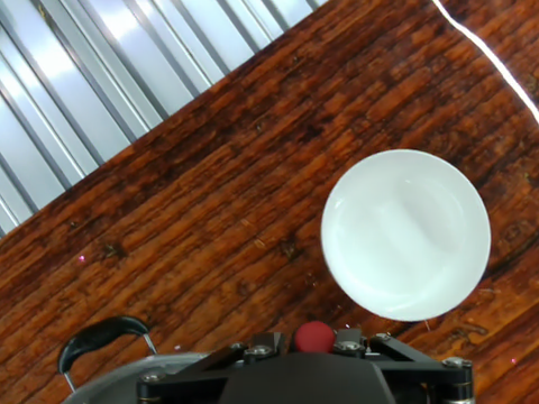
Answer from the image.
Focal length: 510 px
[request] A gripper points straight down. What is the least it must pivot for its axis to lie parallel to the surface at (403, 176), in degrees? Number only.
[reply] 32
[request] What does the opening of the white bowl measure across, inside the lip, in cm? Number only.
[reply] 15
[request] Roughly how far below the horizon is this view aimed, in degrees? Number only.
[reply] 84
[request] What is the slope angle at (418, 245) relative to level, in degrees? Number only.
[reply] 5
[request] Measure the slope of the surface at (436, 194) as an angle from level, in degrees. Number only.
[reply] 53
